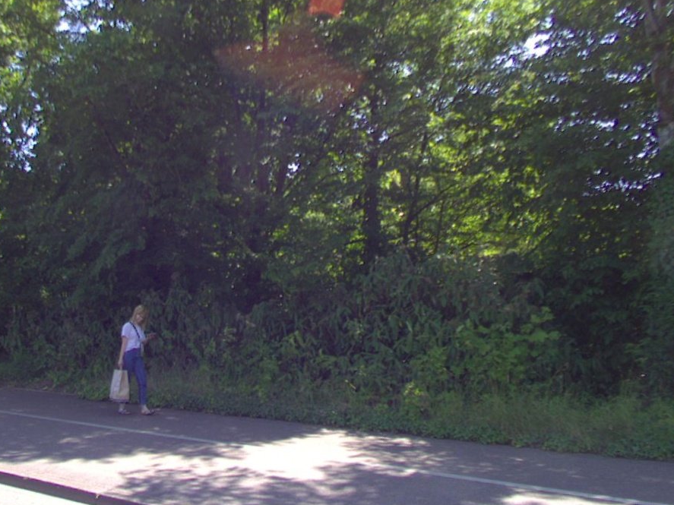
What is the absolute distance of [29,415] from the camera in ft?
35.3

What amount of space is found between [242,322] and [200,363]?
1121 mm

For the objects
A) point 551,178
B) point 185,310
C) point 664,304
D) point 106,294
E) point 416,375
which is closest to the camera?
point 664,304

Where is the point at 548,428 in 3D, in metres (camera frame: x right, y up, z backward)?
(2.28, -1.91, -8.92)

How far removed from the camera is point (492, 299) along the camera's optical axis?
1111cm

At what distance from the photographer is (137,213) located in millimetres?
13523

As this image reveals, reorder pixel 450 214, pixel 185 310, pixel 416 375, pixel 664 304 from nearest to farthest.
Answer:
1. pixel 664 304
2. pixel 416 375
3. pixel 185 310
4. pixel 450 214

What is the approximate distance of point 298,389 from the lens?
437 inches

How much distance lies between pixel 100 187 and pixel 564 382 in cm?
863

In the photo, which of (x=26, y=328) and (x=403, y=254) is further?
(x=26, y=328)

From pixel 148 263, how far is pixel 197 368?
3141 millimetres

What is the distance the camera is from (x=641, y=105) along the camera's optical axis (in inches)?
474

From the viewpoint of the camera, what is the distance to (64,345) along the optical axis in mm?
14702

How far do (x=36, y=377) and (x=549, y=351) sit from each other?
934cm

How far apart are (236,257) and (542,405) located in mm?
7105

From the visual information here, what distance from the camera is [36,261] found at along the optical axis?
1587cm

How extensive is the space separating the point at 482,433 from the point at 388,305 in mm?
3179

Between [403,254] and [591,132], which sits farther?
[403,254]

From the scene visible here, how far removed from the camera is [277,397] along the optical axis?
10870mm

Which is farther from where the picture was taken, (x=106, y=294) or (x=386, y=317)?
(x=106, y=294)

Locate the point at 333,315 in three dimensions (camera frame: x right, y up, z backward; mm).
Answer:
(-86, -976, -12262)

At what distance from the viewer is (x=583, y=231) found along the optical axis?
38.2 ft

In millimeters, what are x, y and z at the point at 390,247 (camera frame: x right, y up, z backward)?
(880, 63, -13823)
